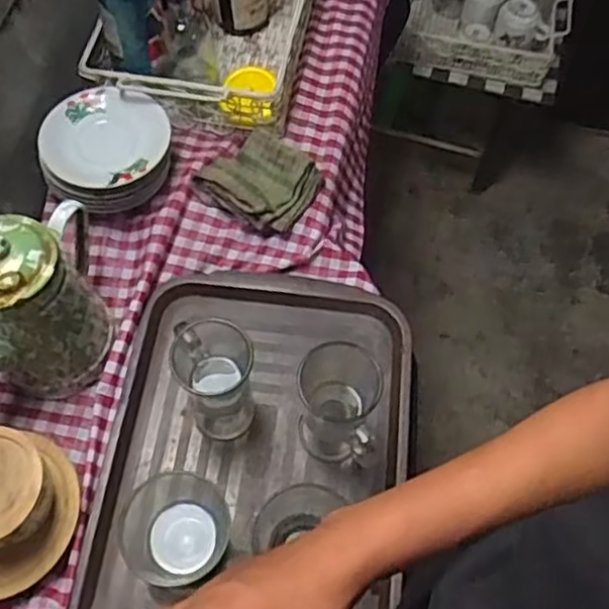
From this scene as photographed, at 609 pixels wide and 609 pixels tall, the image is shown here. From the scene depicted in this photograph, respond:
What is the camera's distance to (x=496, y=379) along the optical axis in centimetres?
161.7

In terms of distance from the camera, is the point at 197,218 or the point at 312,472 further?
the point at 197,218

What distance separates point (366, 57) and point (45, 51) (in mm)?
454

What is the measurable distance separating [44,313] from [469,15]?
1.18 meters

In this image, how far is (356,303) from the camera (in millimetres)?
818

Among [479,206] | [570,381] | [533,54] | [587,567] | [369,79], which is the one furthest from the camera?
[479,206]

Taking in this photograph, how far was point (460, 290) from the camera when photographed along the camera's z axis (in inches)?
68.55

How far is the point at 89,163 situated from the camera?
0.79m

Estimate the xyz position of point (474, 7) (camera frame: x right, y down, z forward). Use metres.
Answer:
(0.357, -0.625, 1.444)

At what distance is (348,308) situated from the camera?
2.678 ft

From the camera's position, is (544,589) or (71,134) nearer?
(544,589)

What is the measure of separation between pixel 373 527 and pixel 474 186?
1556 mm

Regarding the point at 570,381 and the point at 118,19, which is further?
the point at 570,381

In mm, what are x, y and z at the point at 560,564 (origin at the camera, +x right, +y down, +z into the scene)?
(117, 119, 328)

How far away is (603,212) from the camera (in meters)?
1.85

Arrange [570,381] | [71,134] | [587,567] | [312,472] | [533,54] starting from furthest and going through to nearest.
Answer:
[570,381]
[533,54]
[71,134]
[312,472]
[587,567]

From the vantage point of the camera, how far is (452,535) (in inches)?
16.74

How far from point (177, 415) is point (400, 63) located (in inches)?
41.08

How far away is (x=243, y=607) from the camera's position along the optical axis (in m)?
0.40

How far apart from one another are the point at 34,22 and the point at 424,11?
3.539ft

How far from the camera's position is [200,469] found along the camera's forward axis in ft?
2.41

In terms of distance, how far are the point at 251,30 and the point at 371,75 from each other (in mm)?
191

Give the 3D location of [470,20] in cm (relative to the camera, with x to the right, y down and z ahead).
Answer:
(35.1, -60.2, 145.7)
